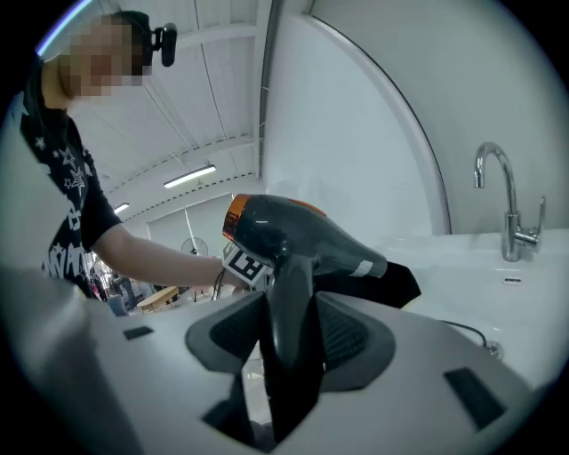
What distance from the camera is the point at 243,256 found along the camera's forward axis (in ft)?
0.73

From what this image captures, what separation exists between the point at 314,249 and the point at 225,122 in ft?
8.84

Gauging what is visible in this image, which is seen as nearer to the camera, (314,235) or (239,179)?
(314,235)

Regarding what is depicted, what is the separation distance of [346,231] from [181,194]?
194.24 inches

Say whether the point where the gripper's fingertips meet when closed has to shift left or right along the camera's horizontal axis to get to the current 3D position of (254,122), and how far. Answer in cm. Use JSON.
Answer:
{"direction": "left", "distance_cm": 53.1}

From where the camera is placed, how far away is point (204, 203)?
4020mm

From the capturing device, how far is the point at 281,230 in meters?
0.11

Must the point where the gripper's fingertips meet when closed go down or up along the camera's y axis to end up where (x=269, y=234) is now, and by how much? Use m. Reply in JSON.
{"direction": "up", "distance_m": 0.046}

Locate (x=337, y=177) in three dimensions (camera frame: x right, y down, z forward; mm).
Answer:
(301, -290, 756)

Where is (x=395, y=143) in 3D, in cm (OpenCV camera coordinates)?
(38.4, -29.3, 35.8)

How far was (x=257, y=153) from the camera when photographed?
2.78 meters

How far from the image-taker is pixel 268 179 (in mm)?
3017

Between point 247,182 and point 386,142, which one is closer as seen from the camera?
point 386,142

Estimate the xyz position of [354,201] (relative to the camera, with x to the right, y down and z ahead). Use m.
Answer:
(0.360, -0.130, 0.674)

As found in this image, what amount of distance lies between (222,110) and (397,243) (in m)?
2.59

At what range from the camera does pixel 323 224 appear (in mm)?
119

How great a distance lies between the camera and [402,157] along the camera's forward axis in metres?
0.35

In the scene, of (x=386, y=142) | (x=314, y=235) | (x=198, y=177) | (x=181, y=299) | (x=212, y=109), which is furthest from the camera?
(x=198, y=177)

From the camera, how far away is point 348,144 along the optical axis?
1.919ft

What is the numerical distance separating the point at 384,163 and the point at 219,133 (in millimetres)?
2711

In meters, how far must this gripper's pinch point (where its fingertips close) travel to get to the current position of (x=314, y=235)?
0.05

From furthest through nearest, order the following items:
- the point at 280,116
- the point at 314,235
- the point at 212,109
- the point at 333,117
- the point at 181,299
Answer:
the point at 181,299, the point at 212,109, the point at 280,116, the point at 333,117, the point at 314,235

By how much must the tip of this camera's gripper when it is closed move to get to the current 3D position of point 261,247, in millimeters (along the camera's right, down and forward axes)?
(-15, -34, 6)

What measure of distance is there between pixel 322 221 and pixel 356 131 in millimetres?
642

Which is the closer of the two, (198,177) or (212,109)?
(212,109)

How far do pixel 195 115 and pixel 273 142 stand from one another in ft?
4.24

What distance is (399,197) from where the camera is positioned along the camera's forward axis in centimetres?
41.5
